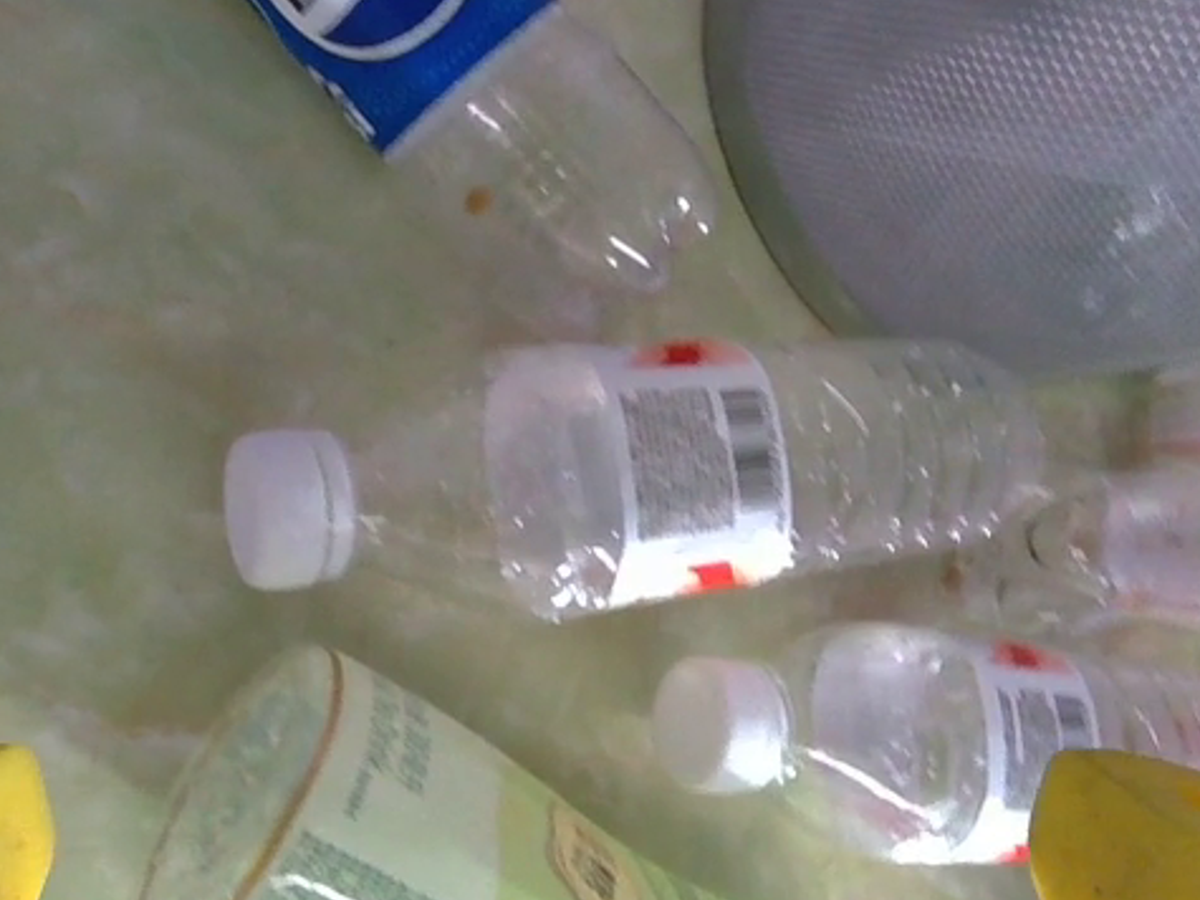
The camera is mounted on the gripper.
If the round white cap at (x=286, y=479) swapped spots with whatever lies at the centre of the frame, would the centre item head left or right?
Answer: left
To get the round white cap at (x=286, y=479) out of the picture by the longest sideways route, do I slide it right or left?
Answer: right
